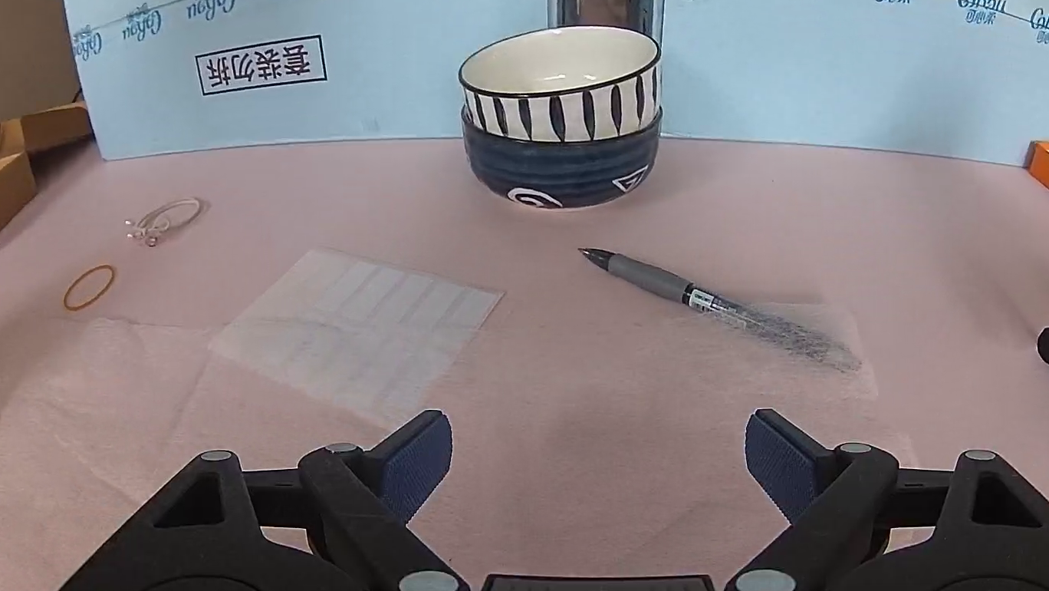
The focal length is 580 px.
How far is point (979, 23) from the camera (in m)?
0.344
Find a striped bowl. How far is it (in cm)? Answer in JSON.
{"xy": [593, 96], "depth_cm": 26.3}
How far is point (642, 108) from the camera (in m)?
0.286
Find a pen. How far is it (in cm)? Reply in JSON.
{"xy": [652, 279], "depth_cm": 26.1}
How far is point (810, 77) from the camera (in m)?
0.378
